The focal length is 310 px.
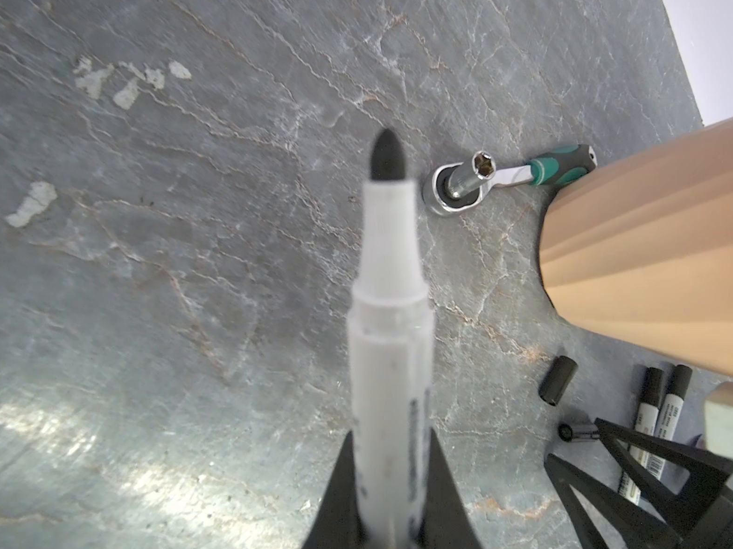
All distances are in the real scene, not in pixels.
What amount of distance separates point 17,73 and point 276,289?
110 mm

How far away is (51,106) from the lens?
4.55 inches

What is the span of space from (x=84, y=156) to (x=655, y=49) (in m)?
0.457

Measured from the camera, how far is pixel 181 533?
0.137 m

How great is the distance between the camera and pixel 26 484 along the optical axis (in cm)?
11.7

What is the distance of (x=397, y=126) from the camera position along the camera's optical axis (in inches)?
6.83

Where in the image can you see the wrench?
[486, 181]

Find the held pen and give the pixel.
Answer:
(389, 284)

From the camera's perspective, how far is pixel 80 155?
4.70 inches

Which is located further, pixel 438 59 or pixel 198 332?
pixel 438 59

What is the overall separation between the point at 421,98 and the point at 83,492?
226 millimetres

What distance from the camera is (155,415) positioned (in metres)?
0.131

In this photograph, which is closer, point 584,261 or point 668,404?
point 584,261

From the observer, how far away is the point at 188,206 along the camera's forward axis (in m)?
0.134

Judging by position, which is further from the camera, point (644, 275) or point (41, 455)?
point (644, 275)

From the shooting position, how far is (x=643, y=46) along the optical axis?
0.927ft

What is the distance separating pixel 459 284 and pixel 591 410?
18.2 cm

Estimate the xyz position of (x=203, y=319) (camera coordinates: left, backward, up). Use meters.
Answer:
(0.068, -0.137, -0.018)

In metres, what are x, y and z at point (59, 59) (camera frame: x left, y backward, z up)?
(0.108, -0.116, 0.071)
